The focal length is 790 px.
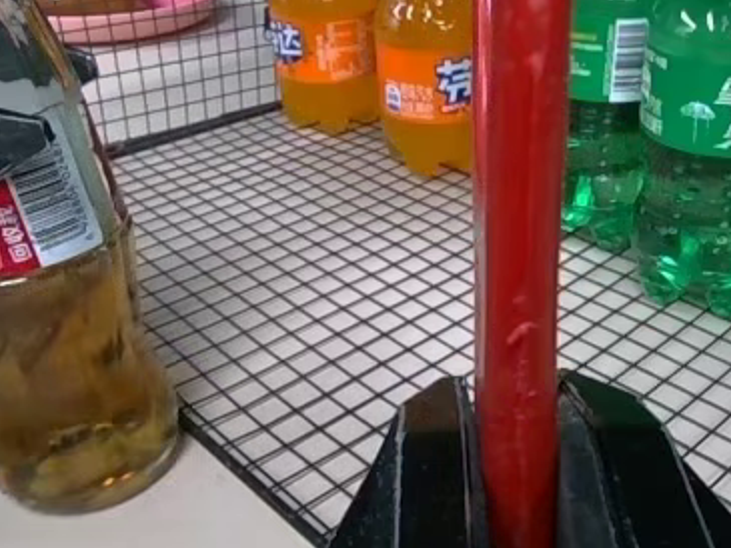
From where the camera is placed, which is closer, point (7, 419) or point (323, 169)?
point (7, 419)

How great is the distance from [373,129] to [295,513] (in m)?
0.29

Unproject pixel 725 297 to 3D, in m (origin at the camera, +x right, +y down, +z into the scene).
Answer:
(0.135, 0.009, 0.287)

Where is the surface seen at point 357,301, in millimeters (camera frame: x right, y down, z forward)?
(-3, 11, 315)

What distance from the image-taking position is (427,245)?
0.35 m

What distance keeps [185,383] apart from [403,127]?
0.585 feet

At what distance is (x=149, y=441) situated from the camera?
231mm

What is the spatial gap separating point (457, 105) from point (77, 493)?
24.1cm

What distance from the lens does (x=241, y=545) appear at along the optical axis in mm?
214

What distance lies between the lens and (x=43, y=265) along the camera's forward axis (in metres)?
0.20

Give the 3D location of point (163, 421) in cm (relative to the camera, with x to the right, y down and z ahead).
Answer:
(-5.9, 4.4, 23.6)

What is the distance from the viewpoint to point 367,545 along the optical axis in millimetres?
67

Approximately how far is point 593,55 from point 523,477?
0.26 m

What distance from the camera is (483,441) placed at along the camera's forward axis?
0.07 meters

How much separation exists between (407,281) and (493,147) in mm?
260

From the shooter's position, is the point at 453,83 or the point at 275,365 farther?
the point at 453,83

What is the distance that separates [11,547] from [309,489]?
0.272ft

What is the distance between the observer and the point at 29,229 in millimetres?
193

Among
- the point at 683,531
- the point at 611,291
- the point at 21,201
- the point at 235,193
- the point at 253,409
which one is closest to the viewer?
the point at 683,531

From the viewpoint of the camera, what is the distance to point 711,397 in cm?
25.3

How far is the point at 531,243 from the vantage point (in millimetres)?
65

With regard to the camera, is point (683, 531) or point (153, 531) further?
point (153, 531)

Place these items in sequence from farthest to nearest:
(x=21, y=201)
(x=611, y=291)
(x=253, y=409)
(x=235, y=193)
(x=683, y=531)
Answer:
1. (x=235, y=193)
2. (x=611, y=291)
3. (x=253, y=409)
4. (x=21, y=201)
5. (x=683, y=531)
